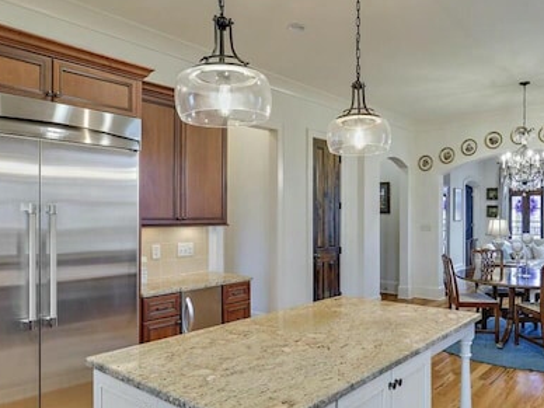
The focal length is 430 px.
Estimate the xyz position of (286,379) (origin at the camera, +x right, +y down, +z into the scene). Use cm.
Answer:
(5, 59, 144)

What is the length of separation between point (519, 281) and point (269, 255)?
279cm

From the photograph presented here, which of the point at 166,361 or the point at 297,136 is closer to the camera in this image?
the point at 166,361

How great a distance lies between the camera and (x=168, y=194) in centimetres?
366

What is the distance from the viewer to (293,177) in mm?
5061

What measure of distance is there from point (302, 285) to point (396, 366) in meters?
3.53

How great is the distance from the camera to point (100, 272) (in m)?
2.99

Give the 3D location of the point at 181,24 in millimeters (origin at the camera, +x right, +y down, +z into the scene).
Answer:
(-684, -1411, 3607)

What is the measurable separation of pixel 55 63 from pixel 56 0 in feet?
2.15

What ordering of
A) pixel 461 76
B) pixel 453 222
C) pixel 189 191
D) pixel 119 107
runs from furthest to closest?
pixel 453 222 → pixel 461 76 → pixel 189 191 → pixel 119 107

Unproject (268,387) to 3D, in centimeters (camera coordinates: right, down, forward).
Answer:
(-1, 58, 138)

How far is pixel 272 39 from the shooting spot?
386 cm

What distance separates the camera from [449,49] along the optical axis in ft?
12.7

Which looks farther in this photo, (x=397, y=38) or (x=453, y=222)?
(x=453, y=222)

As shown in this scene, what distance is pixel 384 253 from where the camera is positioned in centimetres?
812

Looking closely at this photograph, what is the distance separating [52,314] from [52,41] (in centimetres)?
164

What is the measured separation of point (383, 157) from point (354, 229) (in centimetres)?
160

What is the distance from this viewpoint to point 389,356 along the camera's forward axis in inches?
63.2

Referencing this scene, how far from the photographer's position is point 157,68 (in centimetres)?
395

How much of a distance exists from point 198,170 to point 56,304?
1.53 metres

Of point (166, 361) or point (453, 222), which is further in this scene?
point (453, 222)

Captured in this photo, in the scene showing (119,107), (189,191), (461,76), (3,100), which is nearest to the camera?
(3,100)

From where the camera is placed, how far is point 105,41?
3.62m
